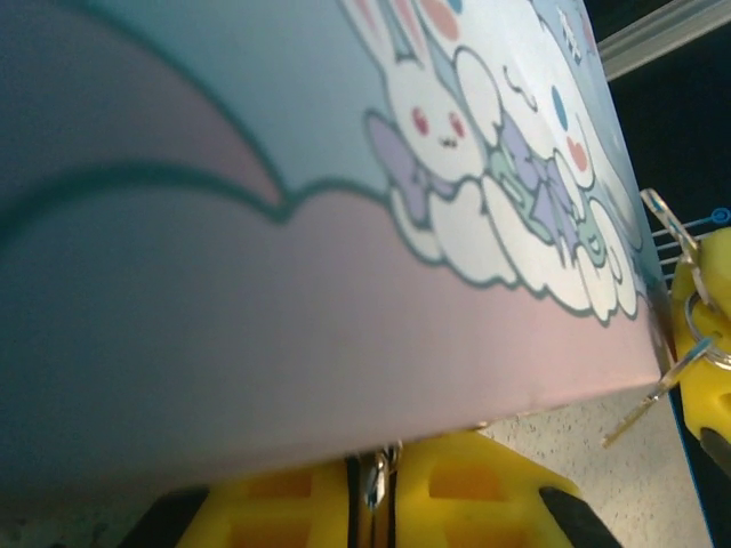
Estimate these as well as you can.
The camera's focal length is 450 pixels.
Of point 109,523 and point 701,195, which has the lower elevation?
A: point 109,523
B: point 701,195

A: point 109,523

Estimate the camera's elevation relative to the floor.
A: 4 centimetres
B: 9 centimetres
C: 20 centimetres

B: 9 centimetres

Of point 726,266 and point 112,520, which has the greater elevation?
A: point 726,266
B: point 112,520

A: point 726,266

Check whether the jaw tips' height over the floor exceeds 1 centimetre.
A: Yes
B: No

A: Yes

